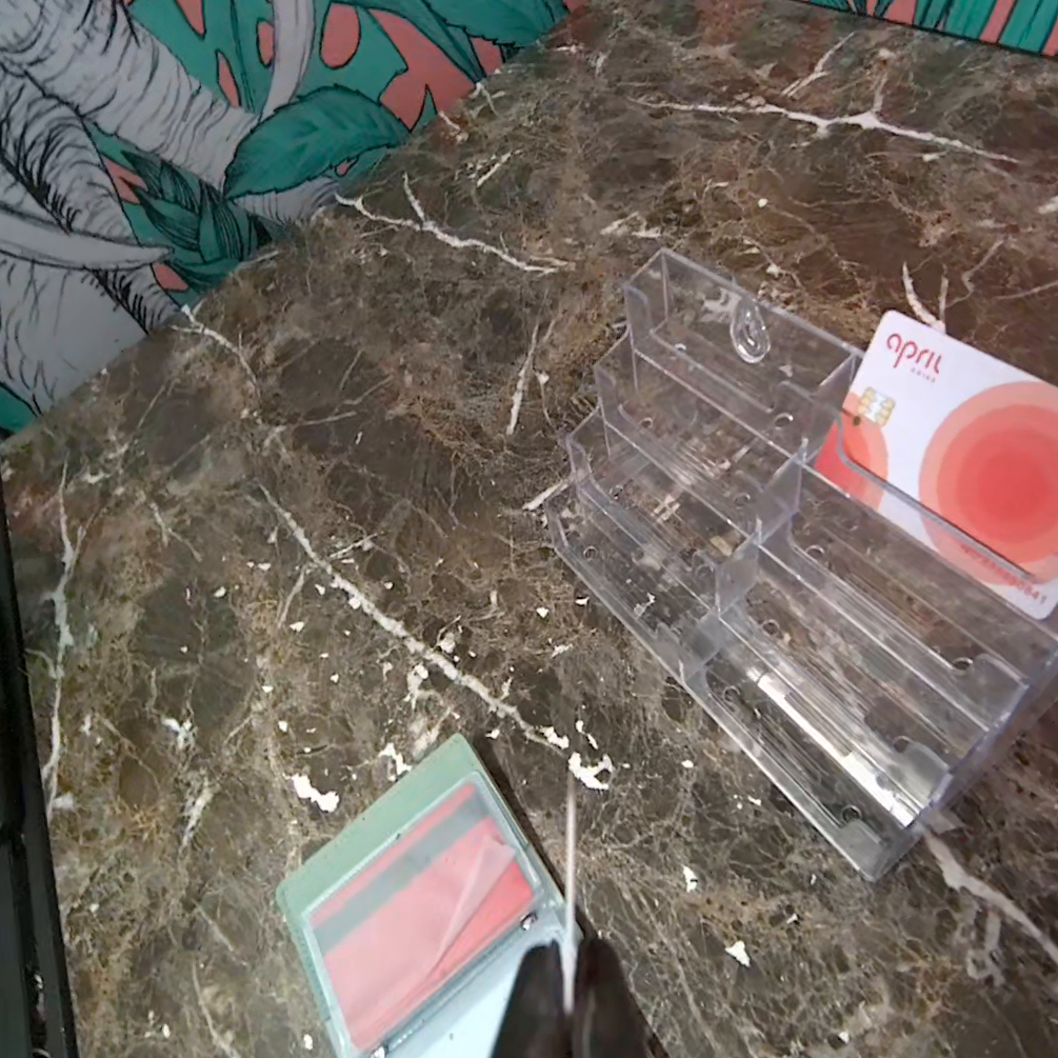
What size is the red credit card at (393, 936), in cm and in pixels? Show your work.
True span ≈ 8.8 cm
Opposite edges: (332, 990), (505, 839)
Span in the image = √((505 - 332)² + (990 - 839)²) = 230 px
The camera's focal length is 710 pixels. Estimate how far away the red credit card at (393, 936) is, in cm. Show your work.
Depth = focal length × true span / span in the image = 710 × 8.8 / 230 = 27.2 cm
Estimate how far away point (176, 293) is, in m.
0.652
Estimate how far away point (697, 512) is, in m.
0.346
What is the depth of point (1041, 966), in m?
0.223
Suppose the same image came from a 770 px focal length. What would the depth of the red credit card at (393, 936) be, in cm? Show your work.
Depth = focal length × true span / span in the image = 770 × 8.8 / 230 = 29.5 cm
